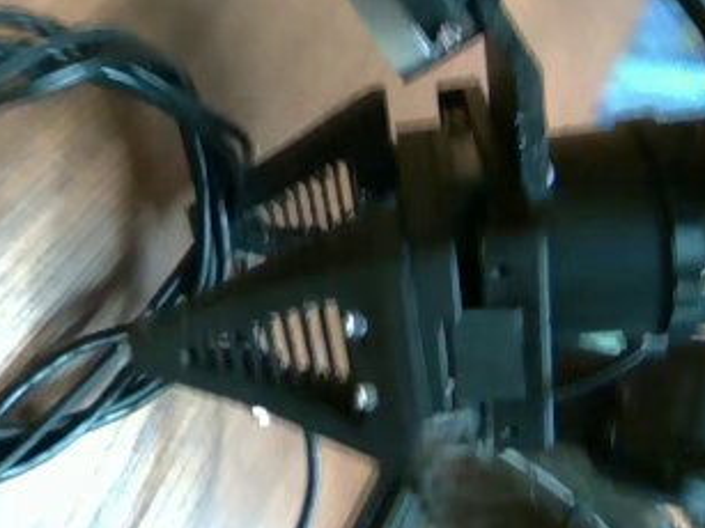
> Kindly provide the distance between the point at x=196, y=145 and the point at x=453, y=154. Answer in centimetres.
Roughly 8.8 cm.
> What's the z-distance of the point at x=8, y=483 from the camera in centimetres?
Roughly 22.6 cm.
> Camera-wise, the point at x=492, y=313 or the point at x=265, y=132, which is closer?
The point at x=492, y=313.
